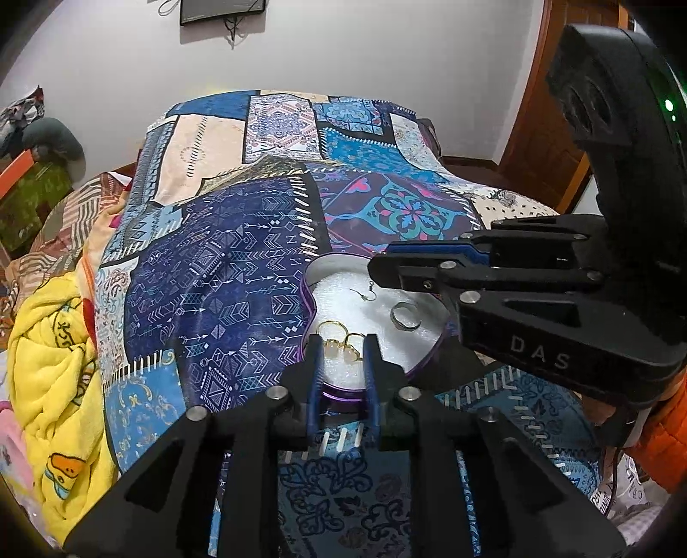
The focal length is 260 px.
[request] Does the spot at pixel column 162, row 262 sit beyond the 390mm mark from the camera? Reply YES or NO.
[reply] NO
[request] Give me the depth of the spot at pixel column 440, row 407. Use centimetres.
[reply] 6.9cm
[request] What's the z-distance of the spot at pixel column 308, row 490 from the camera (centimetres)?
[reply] 10.9cm
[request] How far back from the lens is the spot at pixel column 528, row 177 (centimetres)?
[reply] 157.2cm
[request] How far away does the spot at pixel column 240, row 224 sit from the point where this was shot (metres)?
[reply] 0.215m
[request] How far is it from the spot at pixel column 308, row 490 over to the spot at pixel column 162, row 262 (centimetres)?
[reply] 22.8cm
